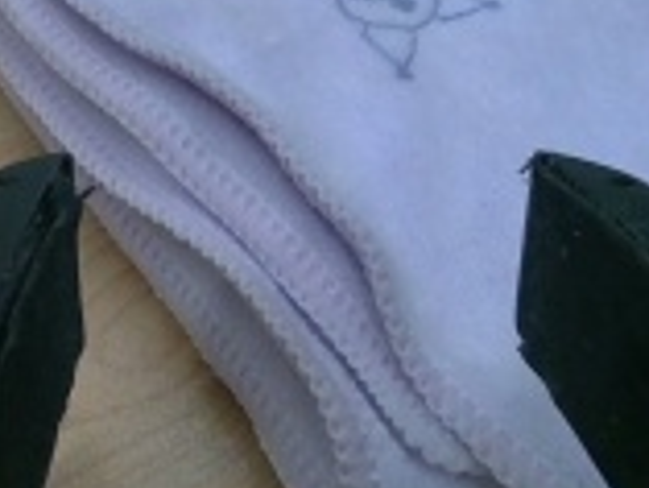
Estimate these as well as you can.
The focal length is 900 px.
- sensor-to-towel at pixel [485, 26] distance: 16.2 cm
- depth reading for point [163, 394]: 14.4 cm
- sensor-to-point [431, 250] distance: 13.7 cm
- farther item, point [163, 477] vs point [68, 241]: point [163, 477]
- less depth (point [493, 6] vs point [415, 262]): point [415, 262]
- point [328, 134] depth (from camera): 14.1 cm
